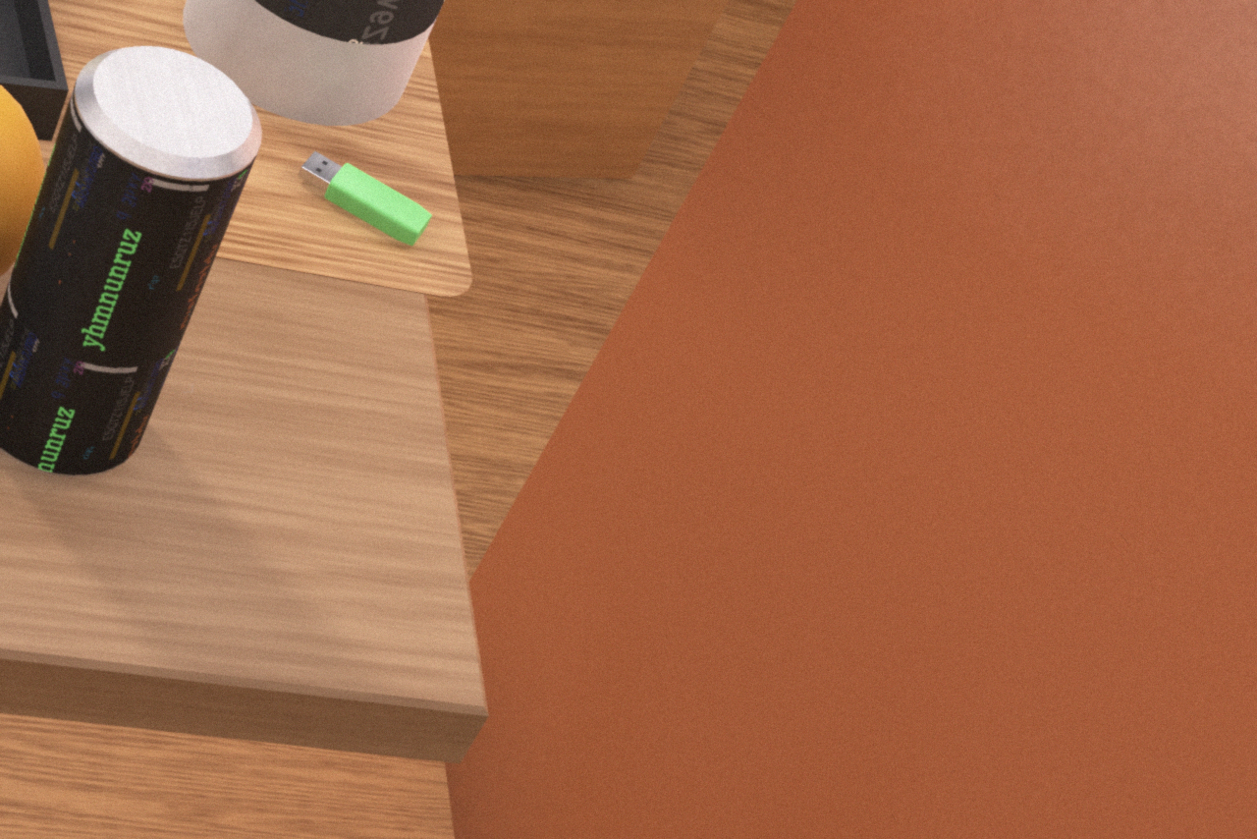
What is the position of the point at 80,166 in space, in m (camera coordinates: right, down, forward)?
(-0.150, -0.069, 0.696)

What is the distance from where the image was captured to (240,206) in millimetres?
890

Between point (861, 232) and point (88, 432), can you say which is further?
point (861, 232)

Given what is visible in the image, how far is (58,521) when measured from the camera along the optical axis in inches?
30.02

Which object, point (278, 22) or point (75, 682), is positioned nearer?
point (75, 682)

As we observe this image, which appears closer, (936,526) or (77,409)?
(77,409)

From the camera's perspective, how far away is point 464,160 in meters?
2.23

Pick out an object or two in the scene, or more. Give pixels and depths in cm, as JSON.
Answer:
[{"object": "plug", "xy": [366, 198], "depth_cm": 90.6}]

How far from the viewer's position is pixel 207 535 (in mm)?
782

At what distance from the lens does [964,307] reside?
122.7cm

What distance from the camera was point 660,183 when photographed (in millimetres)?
2355

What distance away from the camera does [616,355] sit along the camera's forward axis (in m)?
1.62

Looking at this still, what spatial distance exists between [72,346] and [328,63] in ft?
0.72

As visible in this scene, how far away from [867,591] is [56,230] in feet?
2.10

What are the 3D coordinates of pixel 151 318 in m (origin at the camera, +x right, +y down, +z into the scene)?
(-0.137, -0.029, 0.729)

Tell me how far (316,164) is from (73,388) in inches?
7.64

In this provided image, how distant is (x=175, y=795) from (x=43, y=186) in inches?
40.20

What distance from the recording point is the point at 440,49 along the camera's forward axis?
2.11 meters
